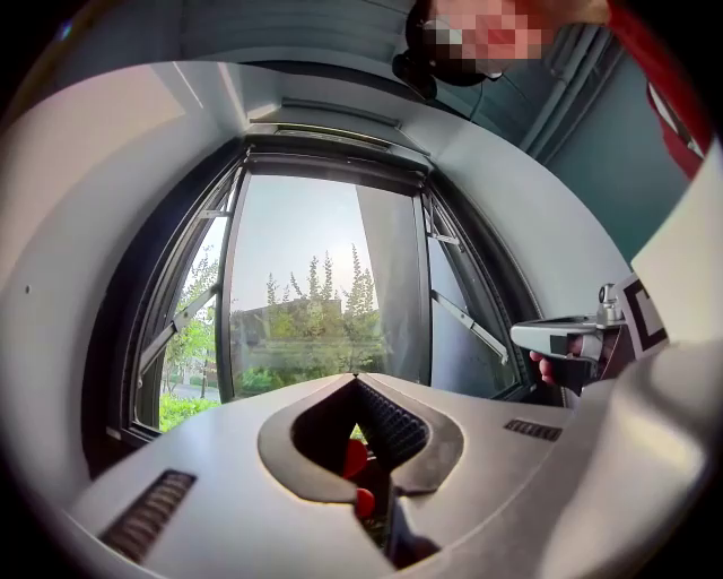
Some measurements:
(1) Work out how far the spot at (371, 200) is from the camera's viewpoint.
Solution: Approximately 60.8 centimetres
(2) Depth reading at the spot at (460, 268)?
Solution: Approximately 48.3 centimetres
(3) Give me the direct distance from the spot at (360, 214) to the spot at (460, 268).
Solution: Approximately 38.5 centimetres
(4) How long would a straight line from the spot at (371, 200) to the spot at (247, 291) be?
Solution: Approximately 53.0 centimetres
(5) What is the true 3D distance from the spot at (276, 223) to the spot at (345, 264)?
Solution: Approximately 26.2 centimetres
